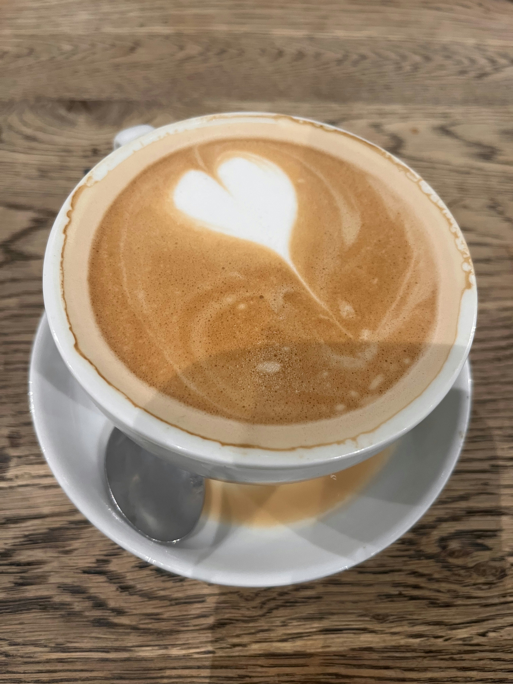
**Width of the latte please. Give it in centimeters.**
9.4

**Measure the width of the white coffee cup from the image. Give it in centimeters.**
9.8

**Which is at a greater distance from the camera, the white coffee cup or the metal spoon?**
metal spoon

